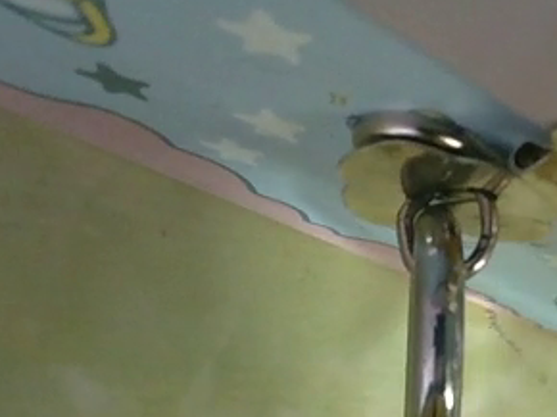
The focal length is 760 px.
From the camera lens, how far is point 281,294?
0.354 ft

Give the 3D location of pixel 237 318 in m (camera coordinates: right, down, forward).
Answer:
(-0.005, 0.015, 0.104)

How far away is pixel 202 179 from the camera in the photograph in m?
0.099

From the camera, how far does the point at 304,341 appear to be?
0.360 feet

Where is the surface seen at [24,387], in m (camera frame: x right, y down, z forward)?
(-0.029, 0.021, 0.090)

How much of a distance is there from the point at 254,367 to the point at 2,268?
35 millimetres

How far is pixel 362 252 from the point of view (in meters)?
0.115

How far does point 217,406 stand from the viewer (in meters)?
0.102

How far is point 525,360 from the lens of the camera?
13.4 cm

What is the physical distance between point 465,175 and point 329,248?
52 millimetres

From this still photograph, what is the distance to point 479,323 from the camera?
12.8 centimetres

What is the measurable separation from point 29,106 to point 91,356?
0.097ft

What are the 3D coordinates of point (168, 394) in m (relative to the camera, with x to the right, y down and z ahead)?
(-0.014, 0.024, 0.098)

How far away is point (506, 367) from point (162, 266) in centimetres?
6.8

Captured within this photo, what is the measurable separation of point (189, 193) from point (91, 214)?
1.3 centimetres

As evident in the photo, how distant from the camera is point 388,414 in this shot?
117 millimetres

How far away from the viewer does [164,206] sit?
3.92 inches
